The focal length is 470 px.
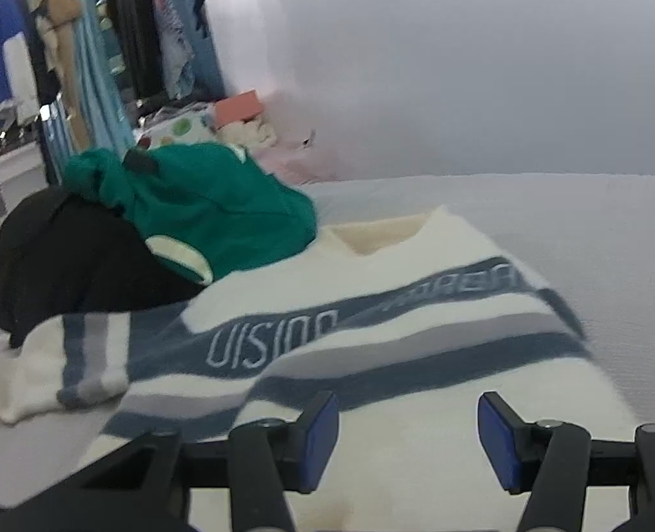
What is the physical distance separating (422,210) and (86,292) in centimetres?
51.8

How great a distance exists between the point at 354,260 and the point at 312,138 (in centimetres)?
163.6

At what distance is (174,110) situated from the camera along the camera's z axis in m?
1.89

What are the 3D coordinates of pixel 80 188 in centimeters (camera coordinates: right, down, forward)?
(-37.3, -11.6, 63.4)

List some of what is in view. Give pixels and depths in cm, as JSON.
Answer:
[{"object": "white wall", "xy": [529, 51], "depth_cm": 144.3}]

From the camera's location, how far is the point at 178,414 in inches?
15.56

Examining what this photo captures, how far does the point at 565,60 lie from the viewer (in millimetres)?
1377

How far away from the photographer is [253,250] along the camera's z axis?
689 millimetres

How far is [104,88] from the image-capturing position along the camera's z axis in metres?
1.47

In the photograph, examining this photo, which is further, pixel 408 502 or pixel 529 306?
pixel 529 306

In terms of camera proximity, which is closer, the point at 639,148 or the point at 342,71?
the point at 639,148

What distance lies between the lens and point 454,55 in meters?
1.61

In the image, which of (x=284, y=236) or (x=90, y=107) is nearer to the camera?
(x=284, y=236)

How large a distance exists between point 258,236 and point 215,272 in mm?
92

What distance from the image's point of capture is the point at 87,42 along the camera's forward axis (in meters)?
1.38

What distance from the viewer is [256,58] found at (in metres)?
2.15

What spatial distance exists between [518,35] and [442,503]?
5.430ft

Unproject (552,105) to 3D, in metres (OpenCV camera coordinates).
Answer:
(0.776, -0.580, 1.473)
